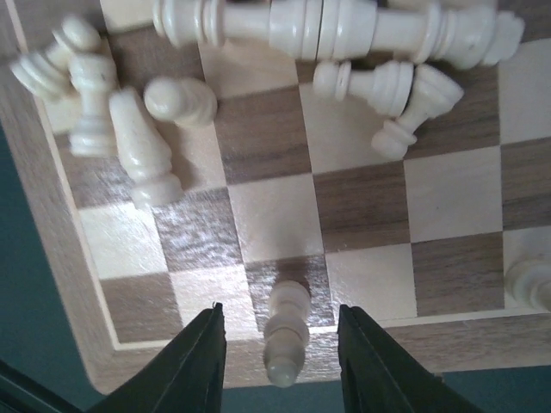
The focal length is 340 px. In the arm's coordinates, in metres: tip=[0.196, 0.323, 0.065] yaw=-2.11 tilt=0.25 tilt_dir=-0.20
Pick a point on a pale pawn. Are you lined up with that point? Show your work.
Pale pawn: at (40, 70)
Going straight down, the gripper lands at: (283, 313)
Gap right in the image: about -0.078 m
Gap up in the image: about 0.073 m
Image right, in the arm's axes = (cos(yaw), sin(yaw)) = (cos(-2.11), sin(-2.11)) = (-0.513, -0.858)
Image up, in the arm's axes = (-sin(yaw), cos(yaw)) = (0.858, -0.513)
Move = gap right * image right + gap up * image up = -0.078 * (-0.513, -0.858) + 0.073 * (0.858, -0.513) = (0.103, 0.029) m
New position = tip + move = (0.196, 0.323) + (0.103, 0.029) = (0.299, 0.352) m
Distance to move = sqrt(0.103^2 + 0.029^2) = 0.107 m
Lined up (within 0.02 m)? 0.107 >= 0.02, so no
